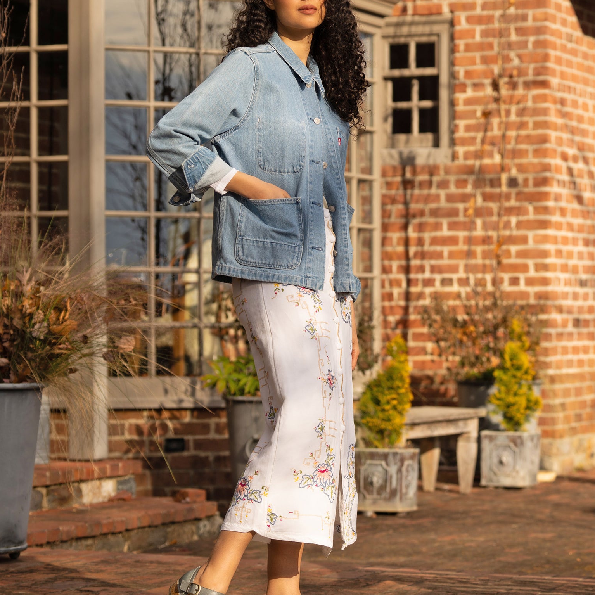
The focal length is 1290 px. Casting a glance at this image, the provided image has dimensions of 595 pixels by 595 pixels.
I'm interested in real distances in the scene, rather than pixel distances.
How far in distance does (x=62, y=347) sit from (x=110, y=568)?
0.90 m

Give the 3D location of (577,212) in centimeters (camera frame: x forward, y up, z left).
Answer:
(979, 64, -212)

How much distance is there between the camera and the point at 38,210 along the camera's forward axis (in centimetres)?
781

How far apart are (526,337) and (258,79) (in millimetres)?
5949

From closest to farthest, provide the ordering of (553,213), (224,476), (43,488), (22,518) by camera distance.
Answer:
1. (22,518)
2. (43,488)
3. (224,476)
4. (553,213)

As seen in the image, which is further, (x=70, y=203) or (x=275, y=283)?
(x=70, y=203)

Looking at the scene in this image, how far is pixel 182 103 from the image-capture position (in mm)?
3425

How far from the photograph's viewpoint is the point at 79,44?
7604 mm

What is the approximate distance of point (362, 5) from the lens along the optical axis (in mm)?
9241

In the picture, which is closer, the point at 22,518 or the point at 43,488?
the point at 22,518

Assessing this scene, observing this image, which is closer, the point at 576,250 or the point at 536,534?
the point at 536,534

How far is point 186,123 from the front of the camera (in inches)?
134

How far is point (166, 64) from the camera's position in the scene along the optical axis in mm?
8020

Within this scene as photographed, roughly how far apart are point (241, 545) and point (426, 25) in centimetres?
706

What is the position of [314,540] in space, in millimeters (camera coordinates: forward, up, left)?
(3370, -635, -45)

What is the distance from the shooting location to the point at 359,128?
4.60 m

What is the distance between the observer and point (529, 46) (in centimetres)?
948

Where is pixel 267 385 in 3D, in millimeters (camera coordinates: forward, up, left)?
(3482, -237, 80)

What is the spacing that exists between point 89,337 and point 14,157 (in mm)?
2796

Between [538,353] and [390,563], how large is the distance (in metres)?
3.85

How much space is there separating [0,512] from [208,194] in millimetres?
3175

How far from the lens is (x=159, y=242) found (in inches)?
312

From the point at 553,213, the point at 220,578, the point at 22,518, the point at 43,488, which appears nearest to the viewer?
the point at 220,578
